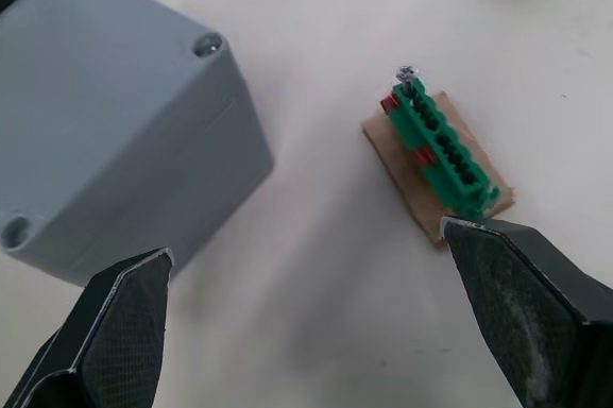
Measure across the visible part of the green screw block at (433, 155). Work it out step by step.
Actual size ≈ 1.3 cm
Edge pixels: (420, 165), (458, 138)
Apparent size = √((458 − 420)² + (165 − 138)²) = 47 px
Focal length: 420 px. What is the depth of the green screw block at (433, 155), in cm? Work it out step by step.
Depth = focal length × actual size / apparent size = 420 × 1.3 / 47 = 11.6 cm
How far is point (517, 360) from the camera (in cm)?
7.4
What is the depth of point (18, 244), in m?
0.085
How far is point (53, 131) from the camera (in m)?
0.095
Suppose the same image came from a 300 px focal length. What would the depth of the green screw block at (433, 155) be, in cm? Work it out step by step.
Depth = focal length × actual size / apparent size = 300 × 1.3 / 47 = 8.3 cm
